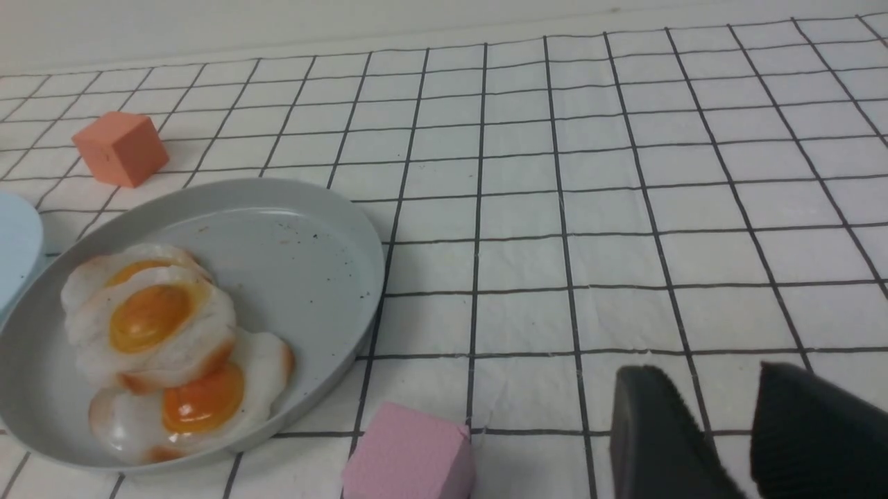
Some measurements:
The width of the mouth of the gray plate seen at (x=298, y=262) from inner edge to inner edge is 17.9 centimeters.
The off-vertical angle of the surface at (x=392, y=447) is 88 deg.
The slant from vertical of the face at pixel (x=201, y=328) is 86 deg.
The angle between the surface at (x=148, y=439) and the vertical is 80 deg.
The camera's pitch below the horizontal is 43 deg.
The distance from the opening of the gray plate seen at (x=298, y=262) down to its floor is 1.7 centimeters.
